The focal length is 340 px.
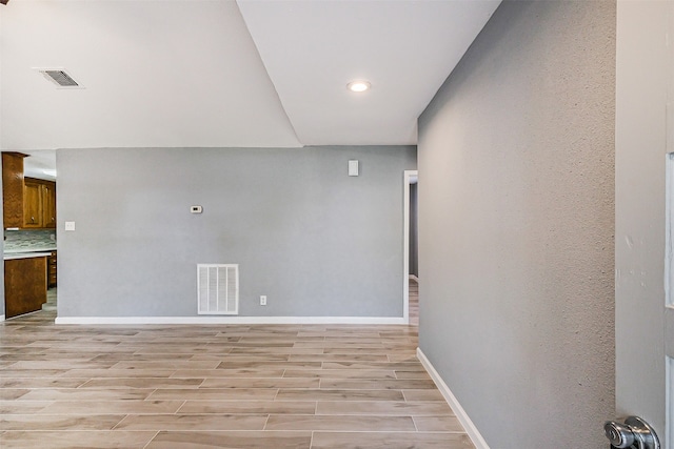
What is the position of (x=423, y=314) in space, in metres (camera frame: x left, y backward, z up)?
(-0.75, -2.95, -0.78)

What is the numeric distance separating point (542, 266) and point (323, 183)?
10.6 feet

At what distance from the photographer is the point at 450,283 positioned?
7.44 feet

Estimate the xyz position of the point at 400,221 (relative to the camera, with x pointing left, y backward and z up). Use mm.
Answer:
(-798, -4266, 40)

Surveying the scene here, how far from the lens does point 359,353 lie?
3246mm

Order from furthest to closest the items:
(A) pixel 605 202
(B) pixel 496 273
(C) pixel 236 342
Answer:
(C) pixel 236 342, (B) pixel 496 273, (A) pixel 605 202

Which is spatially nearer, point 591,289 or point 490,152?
point 591,289

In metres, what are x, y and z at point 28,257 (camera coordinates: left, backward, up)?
(4.34, -4.80, -0.46)

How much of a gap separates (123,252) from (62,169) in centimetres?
131

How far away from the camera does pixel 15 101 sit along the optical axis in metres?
3.45

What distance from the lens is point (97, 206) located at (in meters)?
4.31

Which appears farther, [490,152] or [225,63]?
[225,63]

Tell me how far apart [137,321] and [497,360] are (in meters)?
4.28

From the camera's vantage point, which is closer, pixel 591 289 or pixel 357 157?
pixel 591 289

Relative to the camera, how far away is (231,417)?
2.19m

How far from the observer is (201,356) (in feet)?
10.5

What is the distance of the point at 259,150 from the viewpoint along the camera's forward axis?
14.1ft

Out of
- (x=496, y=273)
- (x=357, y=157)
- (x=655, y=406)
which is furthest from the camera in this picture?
(x=357, y=157)

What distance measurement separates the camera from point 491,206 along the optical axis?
1655mm

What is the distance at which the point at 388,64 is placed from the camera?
2.10 metres

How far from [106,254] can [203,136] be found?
1971 mm

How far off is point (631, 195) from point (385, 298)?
378cm

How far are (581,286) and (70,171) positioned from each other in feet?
17.5
